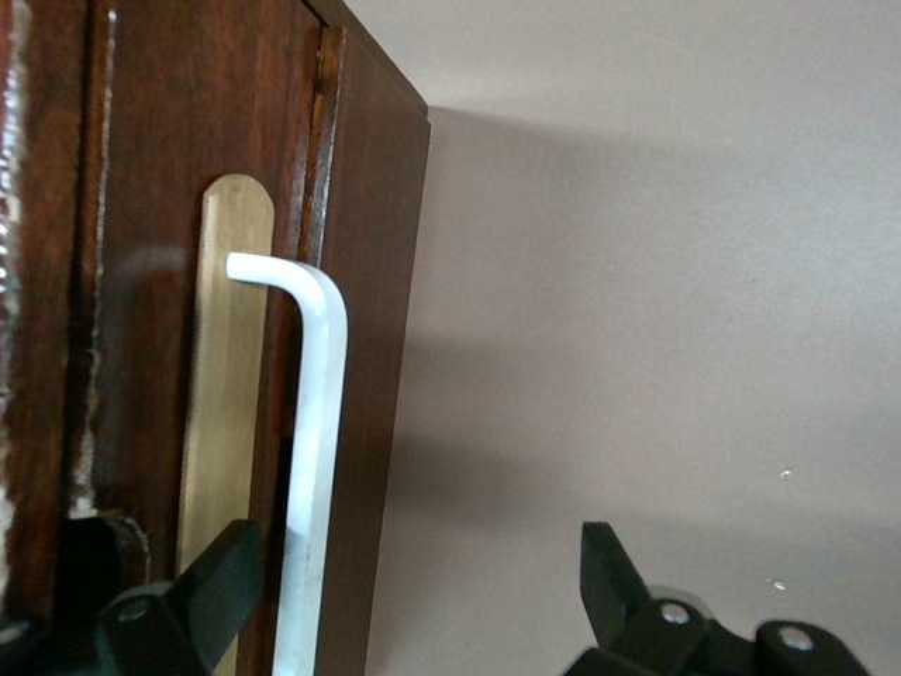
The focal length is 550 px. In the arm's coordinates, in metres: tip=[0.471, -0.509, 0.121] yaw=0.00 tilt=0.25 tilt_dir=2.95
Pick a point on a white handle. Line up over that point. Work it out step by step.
White handle: pixel (320, 383)
Going straight down, the gripper lands at: (495, 450)
Offset right in the image ≈ -0.017 m
Offset up in the image ≈ 0.054 m
Image right, in the arm's axes = (cos(yaw), sin(yaw)) = (cos(0.00), sin(0.00)) = (1.000, 0.000)
Image up, in the arm's axes = (-sin(yaw), cos(yaw)) = (0.000, 1.000)
Move = offset right × image right + offset up × image up = -0.017 × (1.000, 0.000) + 0.054 × (0.000, 1.000) = (-0.017, 0.054) m
New position = tip + move = (0.471, -0.509) + (-0.017, 0.054) = (0.454, -0.455) m
Length of the move = √((-0.017)² + 0.054²) = 0.057 m
Lined up before the move (within 0.02 m)? 0.057 ≥ 0.02, so no
